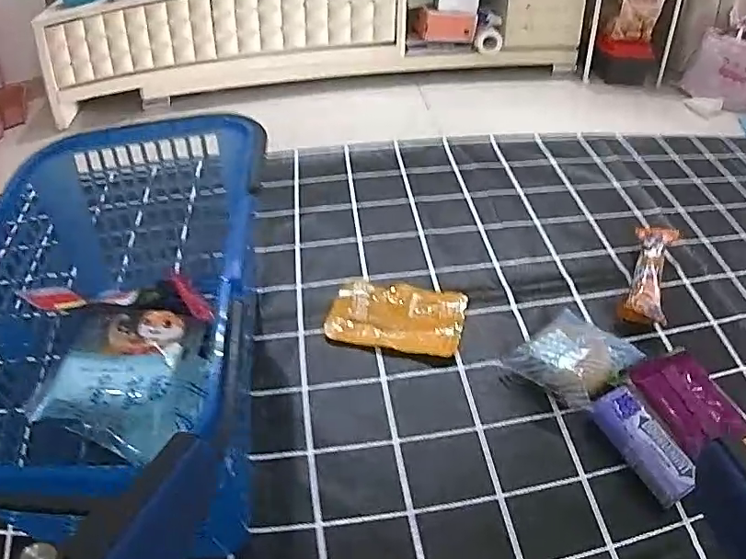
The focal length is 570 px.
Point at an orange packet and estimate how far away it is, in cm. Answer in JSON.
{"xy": [394, 316], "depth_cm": 37.9}
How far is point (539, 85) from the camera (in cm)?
170.0
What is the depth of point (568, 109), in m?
1.591
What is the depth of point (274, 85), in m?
1.600
